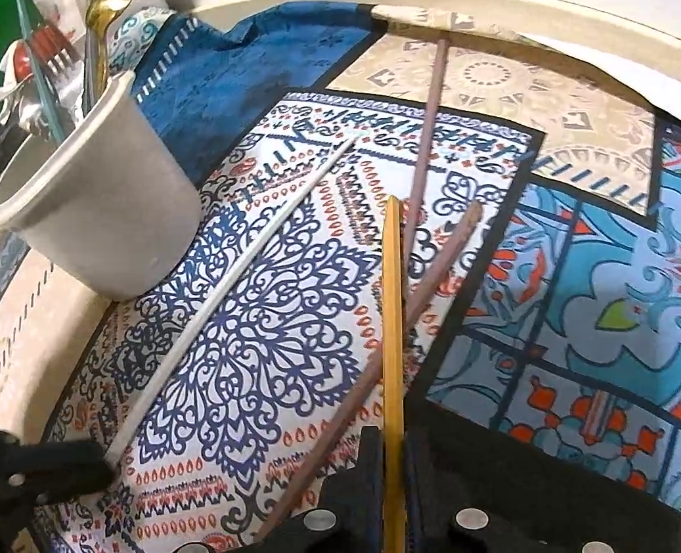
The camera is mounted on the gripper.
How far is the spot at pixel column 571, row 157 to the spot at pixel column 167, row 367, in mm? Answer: about 223 millimeters
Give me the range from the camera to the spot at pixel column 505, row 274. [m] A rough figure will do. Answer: about 0.15 meters
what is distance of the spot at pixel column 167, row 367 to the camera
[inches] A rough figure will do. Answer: about 7 inches
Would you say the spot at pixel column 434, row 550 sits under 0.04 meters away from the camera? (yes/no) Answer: no
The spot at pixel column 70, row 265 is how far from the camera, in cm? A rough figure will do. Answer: about 17 centimeters
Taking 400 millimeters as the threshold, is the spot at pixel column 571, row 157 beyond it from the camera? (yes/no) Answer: no
